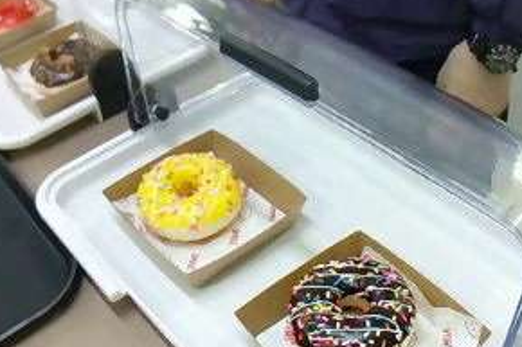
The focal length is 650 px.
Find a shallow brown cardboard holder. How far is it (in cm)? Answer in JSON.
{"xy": [249, 169], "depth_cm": 60.5}
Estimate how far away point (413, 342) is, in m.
0.458
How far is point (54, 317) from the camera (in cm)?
52.1
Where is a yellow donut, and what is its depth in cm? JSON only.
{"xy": [189, 196], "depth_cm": 56.5}
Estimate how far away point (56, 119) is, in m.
0.681
